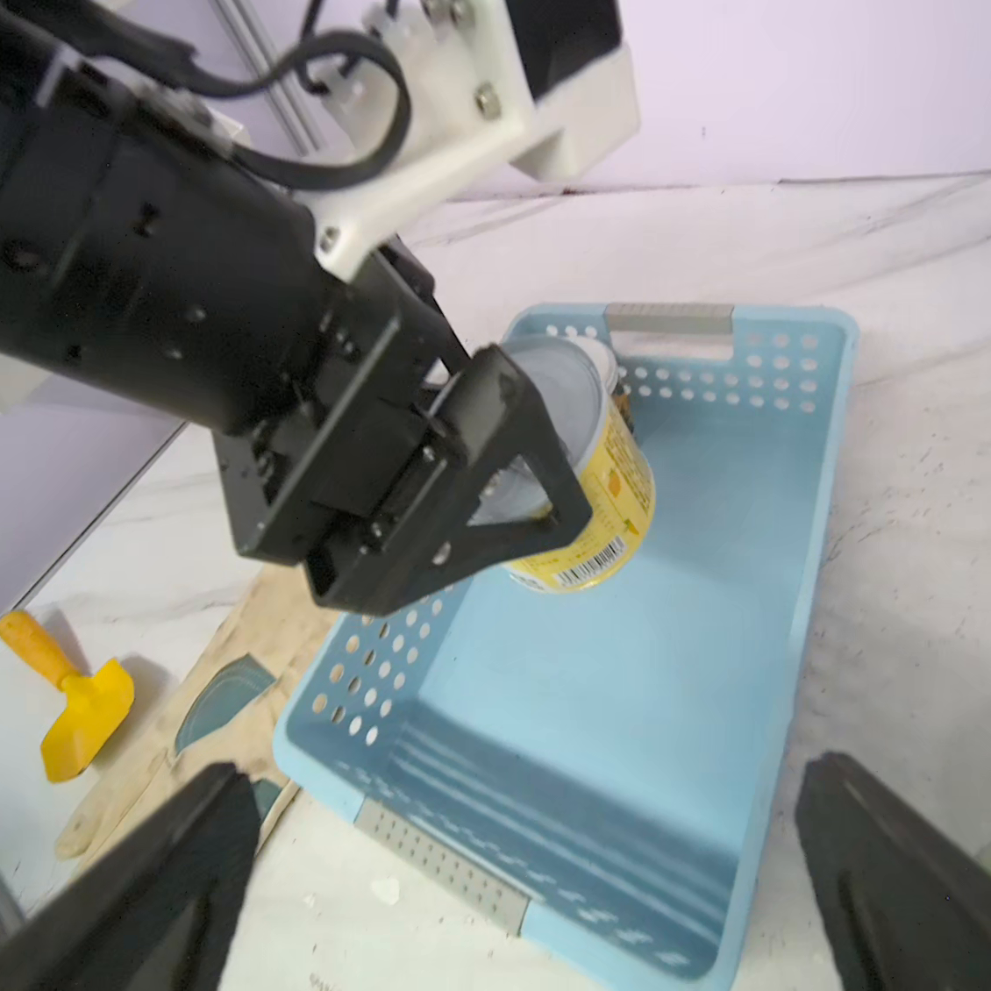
The left/right gap between the gripper fingers and the shallow light blue plastic basket at 600,723 measures 4.0 cm right.
The shallow light blue plastic basket at 600,723 lies ahead of the gripper tips, along the gripper axis, by 15.5 cm.
To reach the short round yellow-labelled tin at 600,484, the hand has to go right.
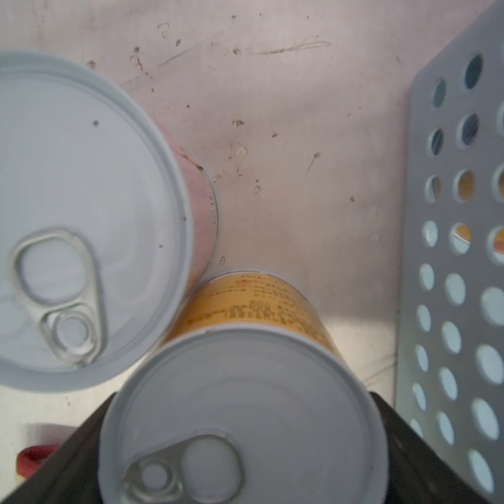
The left/right gap between the gripper fingers and the pink worktop tin at 34,218 measures 5.1 cm left.
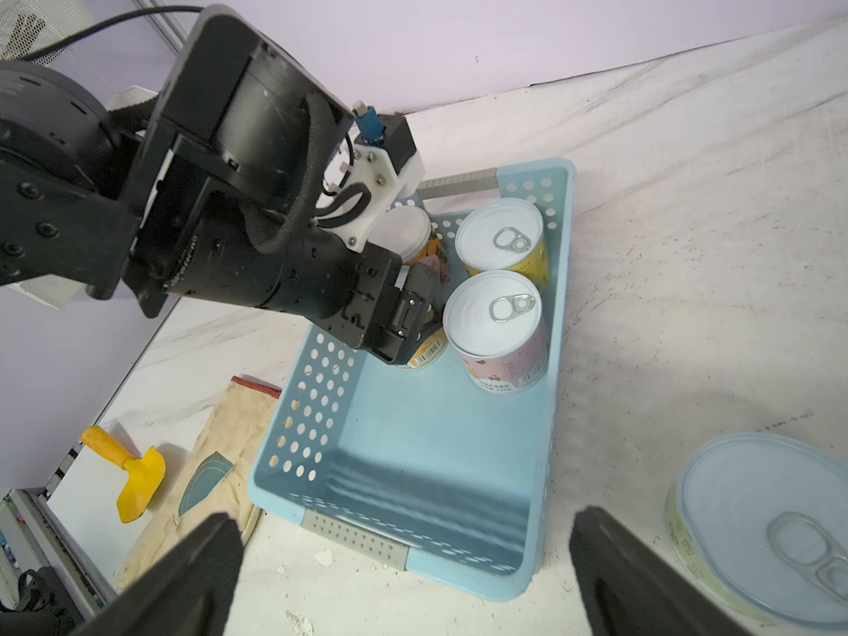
The left/right gap between the gripper fingers and the green tin at 786,534 measures 17.1 cm right.
